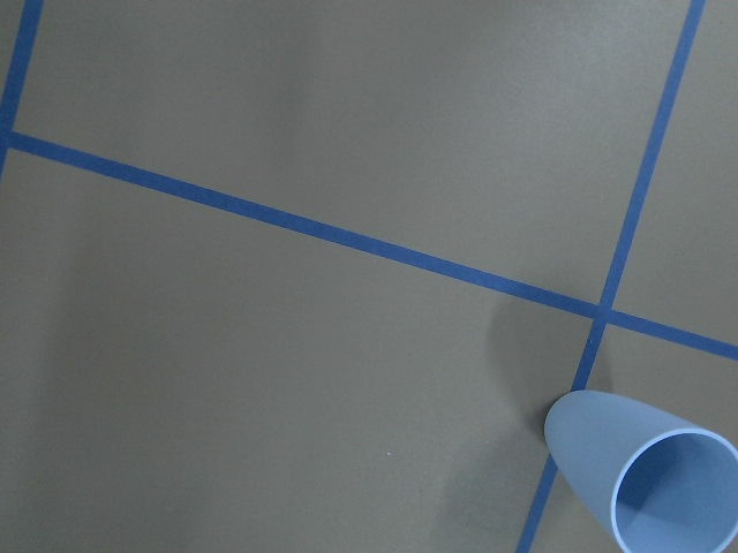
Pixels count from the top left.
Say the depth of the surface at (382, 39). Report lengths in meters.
Estimated at 0.336 m.
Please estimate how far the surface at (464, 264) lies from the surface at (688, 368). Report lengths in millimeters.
Around 184 mm.
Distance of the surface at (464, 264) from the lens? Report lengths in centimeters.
It's 35.8 cm away.
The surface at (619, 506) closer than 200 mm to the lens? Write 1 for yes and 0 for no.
0
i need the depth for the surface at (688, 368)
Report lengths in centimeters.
I'd estimate 38.4 cm.
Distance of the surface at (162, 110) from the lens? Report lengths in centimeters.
The camera is 32.7 cm from the surface at (162, 110).
